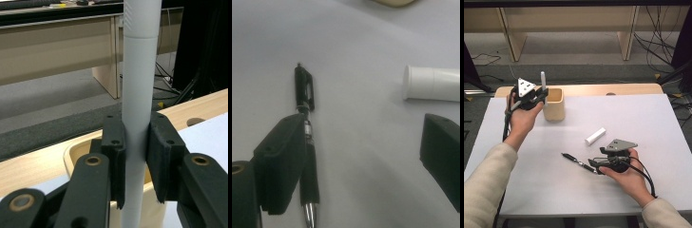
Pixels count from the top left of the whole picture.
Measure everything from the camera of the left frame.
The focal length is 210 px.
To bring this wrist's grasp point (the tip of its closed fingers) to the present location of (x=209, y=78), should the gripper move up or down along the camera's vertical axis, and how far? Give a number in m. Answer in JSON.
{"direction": "up", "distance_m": 0.245}

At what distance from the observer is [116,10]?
4.218 feet

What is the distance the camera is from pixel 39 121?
1644mm

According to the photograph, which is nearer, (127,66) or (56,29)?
(127,66)

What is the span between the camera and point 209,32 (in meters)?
1.222

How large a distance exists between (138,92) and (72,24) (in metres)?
1.467

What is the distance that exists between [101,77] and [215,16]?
1.131 meters

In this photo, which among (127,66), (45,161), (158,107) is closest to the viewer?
(127,66)

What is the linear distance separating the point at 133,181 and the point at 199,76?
1.429 meters

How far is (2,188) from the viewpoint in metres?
0.327

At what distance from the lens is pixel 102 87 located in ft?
6.788

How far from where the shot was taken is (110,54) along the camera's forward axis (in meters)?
1.625

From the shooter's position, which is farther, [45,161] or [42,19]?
[42,19]

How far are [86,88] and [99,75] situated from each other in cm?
18.1

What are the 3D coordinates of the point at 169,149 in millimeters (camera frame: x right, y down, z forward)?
(20, 13, 75)

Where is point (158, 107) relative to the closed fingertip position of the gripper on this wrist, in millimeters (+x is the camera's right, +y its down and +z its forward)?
(352, -58, 1577)

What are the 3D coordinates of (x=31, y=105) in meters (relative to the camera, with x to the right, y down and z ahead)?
(-0.733, -0.081, 1.849)

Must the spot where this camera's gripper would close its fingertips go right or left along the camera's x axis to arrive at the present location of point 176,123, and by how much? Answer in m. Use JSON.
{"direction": "right", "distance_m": 0.123}

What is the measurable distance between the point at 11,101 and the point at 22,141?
0.644 m

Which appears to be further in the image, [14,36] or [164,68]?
[164,68]

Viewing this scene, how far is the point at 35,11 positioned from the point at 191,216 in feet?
4.154

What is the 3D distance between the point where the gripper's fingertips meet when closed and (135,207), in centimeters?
4.7

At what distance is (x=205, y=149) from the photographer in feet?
1.144

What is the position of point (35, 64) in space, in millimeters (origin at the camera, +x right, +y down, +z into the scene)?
(-544, -347, 1437)

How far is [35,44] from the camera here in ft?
4.495

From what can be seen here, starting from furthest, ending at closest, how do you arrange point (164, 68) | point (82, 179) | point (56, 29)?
point (164, 68) > point (56, 29) > point (82, 179)

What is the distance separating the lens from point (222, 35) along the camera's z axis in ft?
3.944
